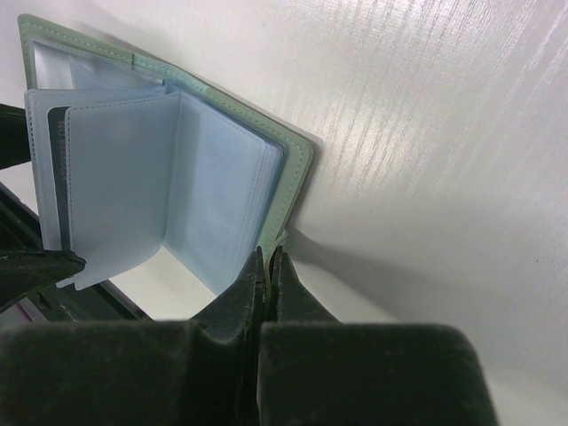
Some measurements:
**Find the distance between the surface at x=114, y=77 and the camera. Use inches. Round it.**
6 in.

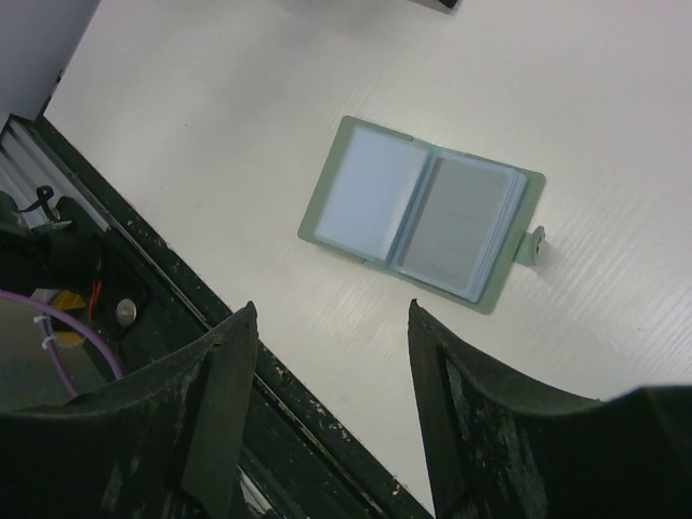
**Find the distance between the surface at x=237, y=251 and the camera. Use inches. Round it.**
16 in.

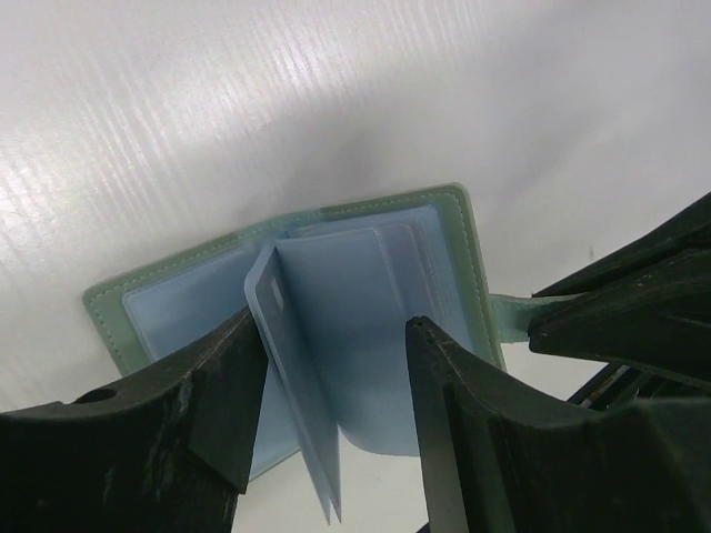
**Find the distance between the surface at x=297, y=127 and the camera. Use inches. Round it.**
7 in.

